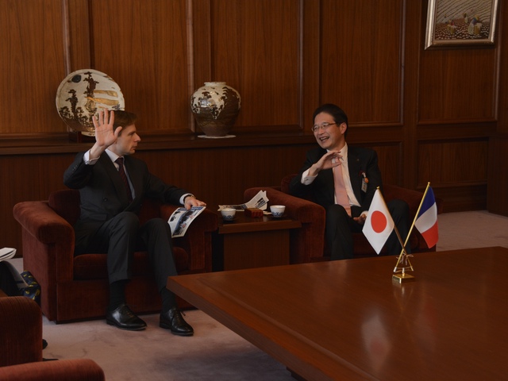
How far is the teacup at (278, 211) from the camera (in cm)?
476.6
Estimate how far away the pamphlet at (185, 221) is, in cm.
438.7
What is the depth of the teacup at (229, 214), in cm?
469.1
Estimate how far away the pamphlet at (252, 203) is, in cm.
513.3
